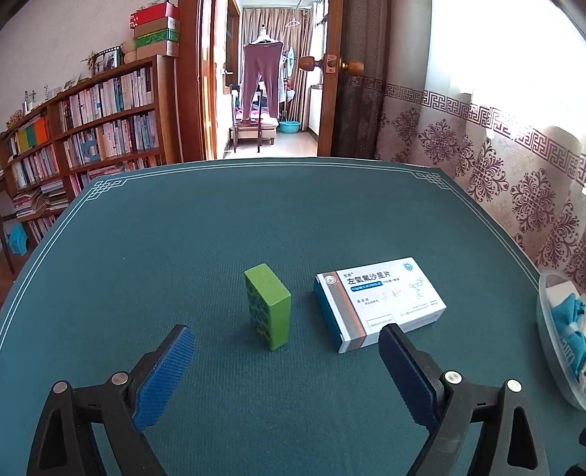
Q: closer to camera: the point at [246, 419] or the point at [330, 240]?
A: the point at [246, 419]
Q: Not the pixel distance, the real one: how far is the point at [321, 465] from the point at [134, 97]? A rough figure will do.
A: approx. 58 in
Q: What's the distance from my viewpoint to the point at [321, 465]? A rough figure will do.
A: approx. 4 in
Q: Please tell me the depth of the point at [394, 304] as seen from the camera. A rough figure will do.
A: approx. 7 in
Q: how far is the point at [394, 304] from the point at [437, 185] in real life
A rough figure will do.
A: approx. 14 in
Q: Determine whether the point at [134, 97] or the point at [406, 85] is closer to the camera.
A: the point at [406, 85]
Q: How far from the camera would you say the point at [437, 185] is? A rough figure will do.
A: approx. 17 in
